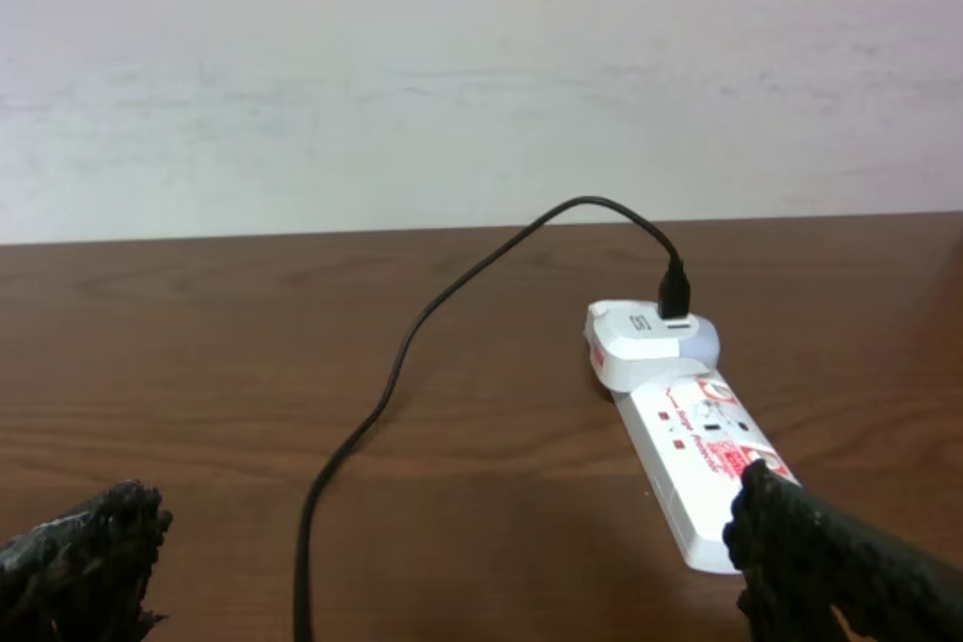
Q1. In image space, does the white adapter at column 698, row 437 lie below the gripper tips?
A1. No.

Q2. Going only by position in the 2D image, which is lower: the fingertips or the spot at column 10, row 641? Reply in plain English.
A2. The spot at column 10, row 641 is lower in the 2D image.

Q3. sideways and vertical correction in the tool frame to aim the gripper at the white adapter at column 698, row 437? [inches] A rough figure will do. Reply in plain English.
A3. In the gripper's frame, pointing the fingers straight at the white adapter at column 698, row 437 calls for a shift of 5 in right and 4 in down.

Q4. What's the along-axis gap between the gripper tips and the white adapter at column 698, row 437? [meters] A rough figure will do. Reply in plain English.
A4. The white adapter at column 698, row 437 lies ahead of the gripper tips, along the gripper axis, by 0.18 m.

